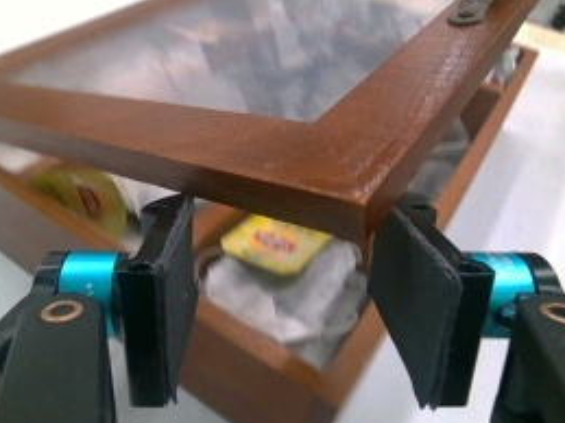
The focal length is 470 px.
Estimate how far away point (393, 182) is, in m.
0.10
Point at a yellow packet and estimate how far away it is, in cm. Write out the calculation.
Position in the image: (278, 245)
Edges: (229, 233), (313, 257)
Size in the image = sqrt((313 - 229)^2 + (257 - 233)^2) = 87 px
Physical size: about 2.8 cm
Depth = focal length * physical size / size in the image = 470 * 2.8 / 87 = 15.1 cm
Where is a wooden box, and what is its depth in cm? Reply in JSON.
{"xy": [317, 171], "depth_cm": 9.4}
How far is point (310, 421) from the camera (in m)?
0.12
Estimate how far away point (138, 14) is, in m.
0.26
